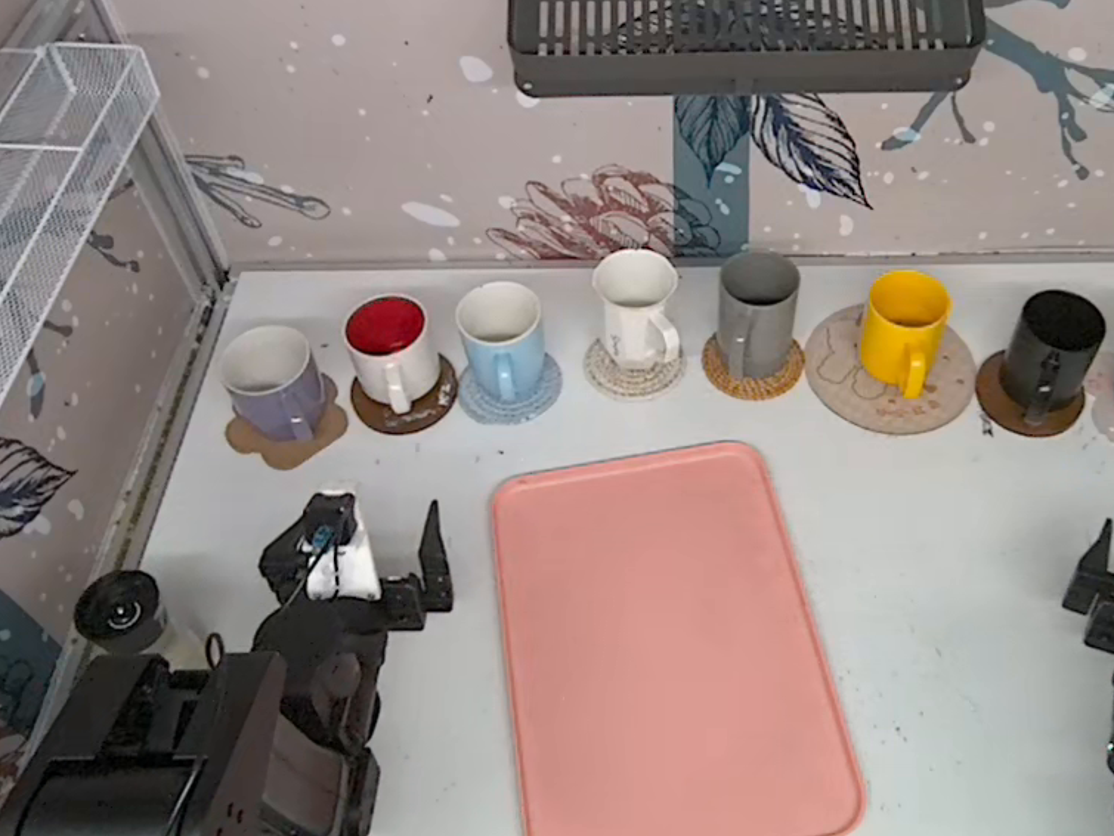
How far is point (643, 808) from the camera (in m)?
0.840
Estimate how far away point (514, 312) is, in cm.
107.5
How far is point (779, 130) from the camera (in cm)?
115.9
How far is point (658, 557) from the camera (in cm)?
99.6
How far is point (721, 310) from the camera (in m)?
1.082
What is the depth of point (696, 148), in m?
1.174
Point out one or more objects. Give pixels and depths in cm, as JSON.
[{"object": "round bunny print coaster", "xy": [834, 340], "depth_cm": 115.2}, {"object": "grey round felt coaster", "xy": [511, 412], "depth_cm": 109.8}, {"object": "yellow mug", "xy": [903, 331], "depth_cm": 105.8}, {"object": "brown round wooden coaster", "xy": [992, 384], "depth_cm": 111.3}, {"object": "black mug", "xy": [1055, 338], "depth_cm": 103.0}, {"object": "grey mug", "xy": [758, 294], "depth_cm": 106.3}]
